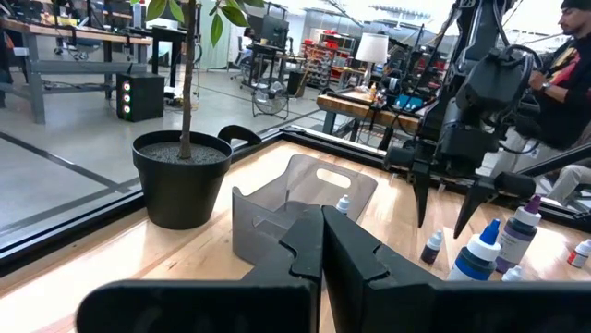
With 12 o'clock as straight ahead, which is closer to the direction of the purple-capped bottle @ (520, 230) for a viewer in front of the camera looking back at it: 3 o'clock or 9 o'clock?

9 o'clock.

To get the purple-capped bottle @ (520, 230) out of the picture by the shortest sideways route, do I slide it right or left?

Right.

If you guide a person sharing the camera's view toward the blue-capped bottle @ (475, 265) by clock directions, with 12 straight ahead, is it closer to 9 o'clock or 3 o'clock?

3 o'clock.

